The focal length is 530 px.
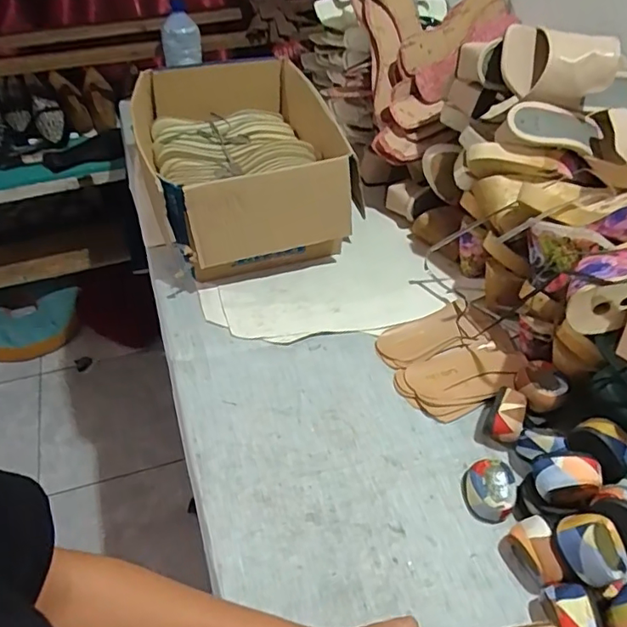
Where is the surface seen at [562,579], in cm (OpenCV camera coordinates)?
(23.8, 25.6, 51.9)

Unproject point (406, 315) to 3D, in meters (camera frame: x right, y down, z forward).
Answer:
(0.133, 0.003, 0.769)

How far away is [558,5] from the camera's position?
0.97 meters

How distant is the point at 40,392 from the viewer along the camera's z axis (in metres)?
1.50

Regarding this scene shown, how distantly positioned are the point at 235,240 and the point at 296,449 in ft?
0.97

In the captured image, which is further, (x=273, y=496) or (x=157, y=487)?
(x=157, y=487)

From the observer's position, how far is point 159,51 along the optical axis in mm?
1161

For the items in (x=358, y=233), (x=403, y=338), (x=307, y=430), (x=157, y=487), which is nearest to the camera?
(x=307, y=430)

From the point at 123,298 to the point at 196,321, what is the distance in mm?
1043

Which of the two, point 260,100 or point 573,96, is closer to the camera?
point 573,96

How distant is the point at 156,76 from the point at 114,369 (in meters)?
0.96

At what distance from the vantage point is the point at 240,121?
0.93m

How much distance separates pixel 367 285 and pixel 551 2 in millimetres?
636

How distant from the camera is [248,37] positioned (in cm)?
122.4

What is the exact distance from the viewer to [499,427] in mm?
629

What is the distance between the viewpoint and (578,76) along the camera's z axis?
0.63 m

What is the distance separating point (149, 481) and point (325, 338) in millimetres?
898

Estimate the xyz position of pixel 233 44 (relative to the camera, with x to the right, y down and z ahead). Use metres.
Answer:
(-0.187, -0.626, 1.230)

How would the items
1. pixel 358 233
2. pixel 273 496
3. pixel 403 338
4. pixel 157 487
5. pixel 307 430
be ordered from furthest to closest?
pixel 157 487, pixel 358 233, pixel 403 338, pixel 307 430, pixel 273 496

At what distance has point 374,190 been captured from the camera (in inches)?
38.67

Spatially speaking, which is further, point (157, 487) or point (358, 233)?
point (157, 487)

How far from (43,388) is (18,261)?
0.38 m

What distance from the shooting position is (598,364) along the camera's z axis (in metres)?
0.60
